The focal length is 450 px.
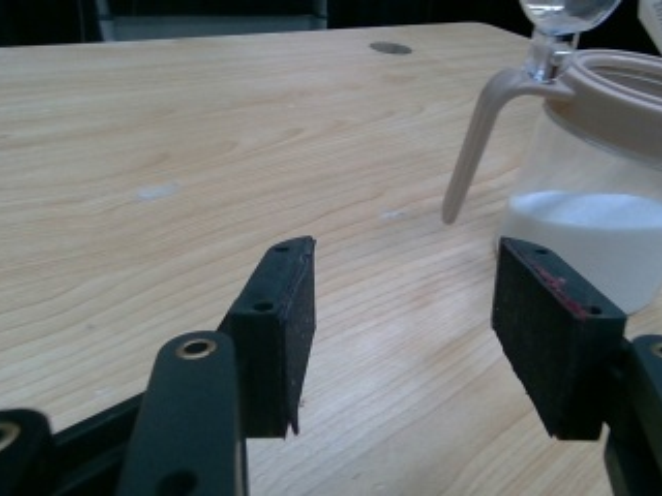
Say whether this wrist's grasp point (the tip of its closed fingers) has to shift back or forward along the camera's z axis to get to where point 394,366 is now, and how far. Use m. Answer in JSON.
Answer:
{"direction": "forward", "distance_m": 0.052}

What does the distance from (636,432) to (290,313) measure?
0.182 ft

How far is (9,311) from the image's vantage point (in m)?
0.174

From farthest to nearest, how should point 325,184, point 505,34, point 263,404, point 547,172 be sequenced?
point 505,34 → point 325,184 → point 547,172 → point 263,404

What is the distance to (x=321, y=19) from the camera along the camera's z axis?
5.459 ft

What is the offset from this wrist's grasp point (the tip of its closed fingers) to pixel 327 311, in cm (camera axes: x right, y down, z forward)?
(-1.9, 1.9, 7.2)

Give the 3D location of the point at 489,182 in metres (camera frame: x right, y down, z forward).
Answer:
(0.100, -0.041, 0.277)

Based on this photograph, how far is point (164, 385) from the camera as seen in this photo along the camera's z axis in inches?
2.44

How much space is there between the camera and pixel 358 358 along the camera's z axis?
0.166m

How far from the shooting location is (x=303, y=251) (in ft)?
0.316

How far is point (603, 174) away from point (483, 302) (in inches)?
2.77

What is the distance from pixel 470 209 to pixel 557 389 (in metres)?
0.188

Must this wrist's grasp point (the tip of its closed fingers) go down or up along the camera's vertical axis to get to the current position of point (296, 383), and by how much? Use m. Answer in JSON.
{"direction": "down", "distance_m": 0.018}

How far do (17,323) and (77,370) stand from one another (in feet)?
0.114

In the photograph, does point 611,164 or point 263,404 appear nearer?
point 263,404

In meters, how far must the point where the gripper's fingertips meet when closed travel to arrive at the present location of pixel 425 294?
0.088

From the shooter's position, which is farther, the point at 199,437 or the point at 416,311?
the point at 416,311

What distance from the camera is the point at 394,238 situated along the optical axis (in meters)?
0.225

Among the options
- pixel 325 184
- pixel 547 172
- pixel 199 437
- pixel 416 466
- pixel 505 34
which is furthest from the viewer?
pixel 505 34

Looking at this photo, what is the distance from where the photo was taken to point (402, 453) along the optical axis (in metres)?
0.138

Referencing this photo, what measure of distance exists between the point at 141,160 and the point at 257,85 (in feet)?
0.473

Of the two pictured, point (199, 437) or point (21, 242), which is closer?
point (199, 437)

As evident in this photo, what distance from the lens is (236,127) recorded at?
0.311m

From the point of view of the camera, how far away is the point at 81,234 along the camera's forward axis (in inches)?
8.31

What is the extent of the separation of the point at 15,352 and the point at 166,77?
0.276m

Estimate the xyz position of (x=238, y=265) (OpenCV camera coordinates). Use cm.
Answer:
(-4.0, 0.8, 20.2)

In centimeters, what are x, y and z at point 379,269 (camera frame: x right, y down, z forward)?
(2.3, 1.0, 20.6)
